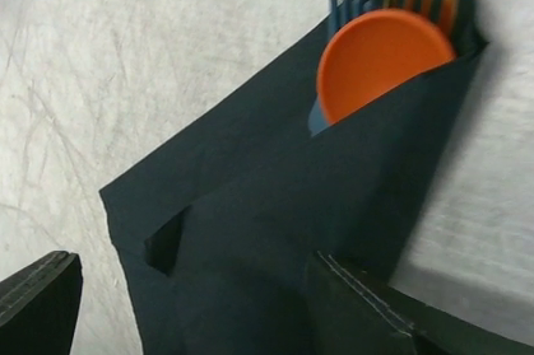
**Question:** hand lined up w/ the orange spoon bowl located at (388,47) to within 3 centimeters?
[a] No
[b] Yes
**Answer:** a

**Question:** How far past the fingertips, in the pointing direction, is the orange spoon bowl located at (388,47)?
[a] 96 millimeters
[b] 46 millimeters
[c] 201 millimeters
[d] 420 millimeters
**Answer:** b

